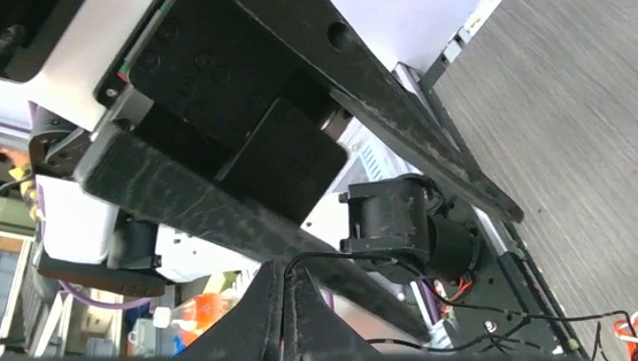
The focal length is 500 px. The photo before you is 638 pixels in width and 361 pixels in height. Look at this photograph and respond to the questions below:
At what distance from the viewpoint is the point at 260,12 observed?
14.7 cm

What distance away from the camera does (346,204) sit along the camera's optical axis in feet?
1.554

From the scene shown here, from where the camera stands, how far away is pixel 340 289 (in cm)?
15.7

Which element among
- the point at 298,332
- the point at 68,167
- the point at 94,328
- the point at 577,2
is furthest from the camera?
the point at 94,328

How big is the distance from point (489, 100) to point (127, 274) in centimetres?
42.4

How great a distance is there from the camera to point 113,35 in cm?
15.3

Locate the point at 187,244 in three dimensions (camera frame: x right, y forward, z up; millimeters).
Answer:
(-127, 470, -62)

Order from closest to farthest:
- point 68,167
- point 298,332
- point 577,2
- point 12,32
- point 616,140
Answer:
1. point 298,332
2. point 12,32
3. point 68,167
4. point 616,140
5. point 577,2

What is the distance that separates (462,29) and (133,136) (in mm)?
588

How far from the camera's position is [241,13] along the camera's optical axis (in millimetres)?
153

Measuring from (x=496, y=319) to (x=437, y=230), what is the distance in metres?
0.098

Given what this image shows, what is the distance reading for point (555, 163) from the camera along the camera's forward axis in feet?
1.521

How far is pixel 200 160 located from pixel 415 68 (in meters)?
0.607

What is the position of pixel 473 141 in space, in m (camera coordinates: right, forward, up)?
(0.169, 0.560, 0.041)

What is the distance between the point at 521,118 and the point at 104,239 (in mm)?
419

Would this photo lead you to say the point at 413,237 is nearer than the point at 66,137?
No

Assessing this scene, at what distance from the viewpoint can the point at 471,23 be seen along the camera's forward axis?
0.633 metres

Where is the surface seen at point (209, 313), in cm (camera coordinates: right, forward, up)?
(-16.8, 74.5, -20.4)

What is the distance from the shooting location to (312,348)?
0.262ft

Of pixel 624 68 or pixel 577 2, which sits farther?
pixel 577 2

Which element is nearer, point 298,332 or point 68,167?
point 298,332

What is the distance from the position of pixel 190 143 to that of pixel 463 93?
19.16 inches

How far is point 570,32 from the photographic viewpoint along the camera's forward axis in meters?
0.488
